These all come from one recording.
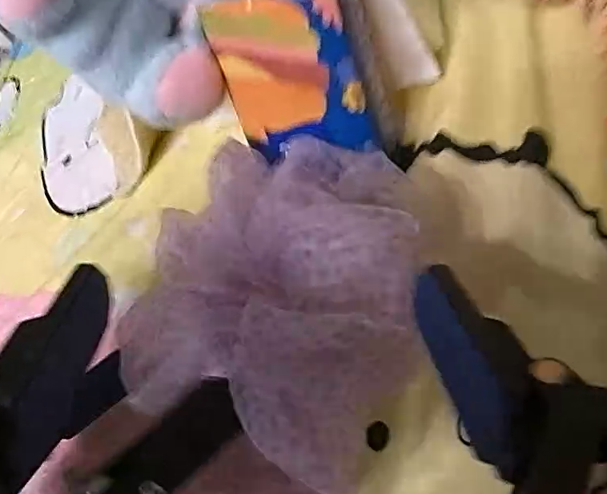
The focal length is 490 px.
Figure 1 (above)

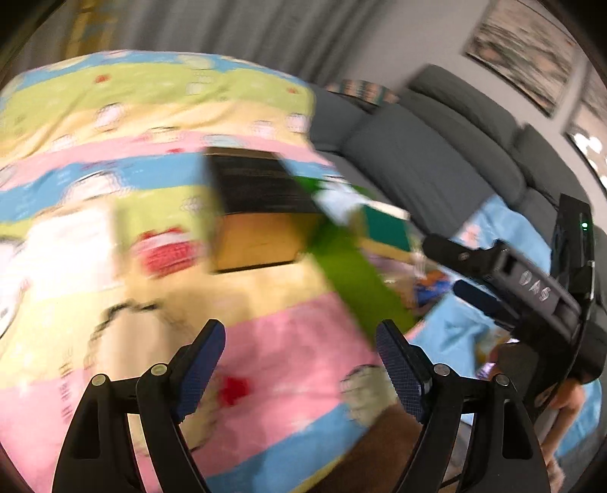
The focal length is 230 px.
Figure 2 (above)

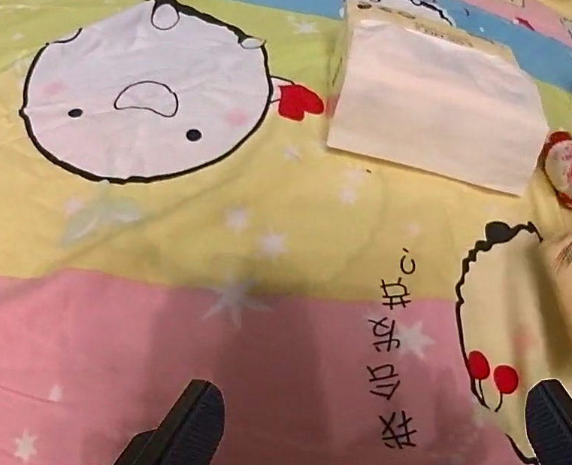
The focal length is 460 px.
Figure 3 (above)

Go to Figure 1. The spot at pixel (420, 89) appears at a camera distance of 17.3cm.
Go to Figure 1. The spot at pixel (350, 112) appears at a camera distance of 14.8cm.
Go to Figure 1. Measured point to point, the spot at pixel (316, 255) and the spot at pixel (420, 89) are 8.1cm apart.
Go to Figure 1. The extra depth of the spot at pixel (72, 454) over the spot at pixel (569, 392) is 13.5cm.
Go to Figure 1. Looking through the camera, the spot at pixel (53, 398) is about 8.1cm away.
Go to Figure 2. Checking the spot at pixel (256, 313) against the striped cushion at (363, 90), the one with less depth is the spot at pixel (256, 313).
